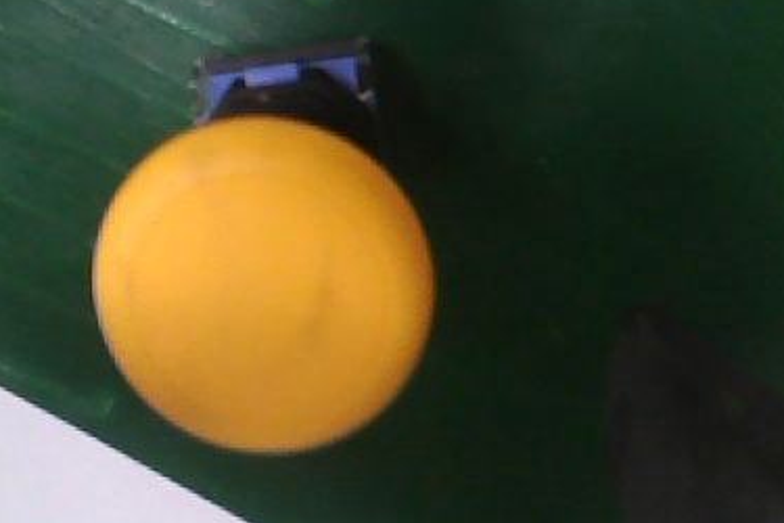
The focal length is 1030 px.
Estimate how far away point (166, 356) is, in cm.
11.0
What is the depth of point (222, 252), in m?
0.108
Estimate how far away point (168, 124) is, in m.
0.188
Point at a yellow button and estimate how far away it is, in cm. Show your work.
Position in the image: (266, 285)
Edges: (95, 283), (433, 283)
Size in pixels = 433 - 95 = 338 px
True size ≈ 3.7 cm
Distance = focal length · true size / size in pixels = 1030 · 3.7 / 338 = 11.3 cm
